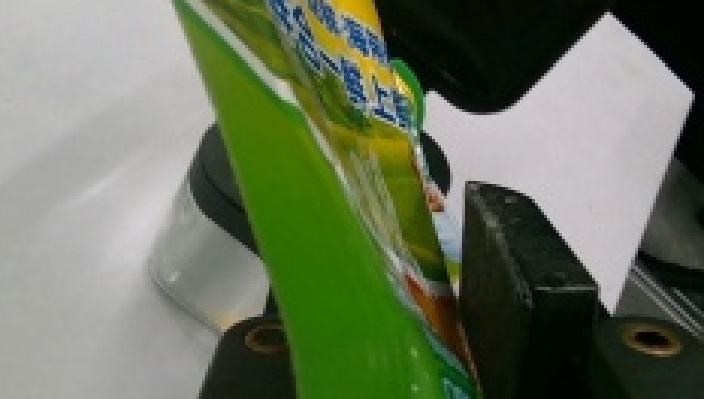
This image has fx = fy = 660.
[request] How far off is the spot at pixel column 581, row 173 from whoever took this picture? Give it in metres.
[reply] 0.398 m
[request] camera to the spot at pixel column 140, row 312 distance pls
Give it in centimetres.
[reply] 24.1 cm
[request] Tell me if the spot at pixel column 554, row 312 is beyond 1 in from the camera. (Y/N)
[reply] Y
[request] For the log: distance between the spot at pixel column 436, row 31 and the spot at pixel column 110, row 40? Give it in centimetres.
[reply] 15.3 cm
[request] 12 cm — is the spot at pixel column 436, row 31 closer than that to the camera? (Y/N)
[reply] N
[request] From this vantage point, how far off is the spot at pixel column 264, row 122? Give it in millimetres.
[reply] 61 mm
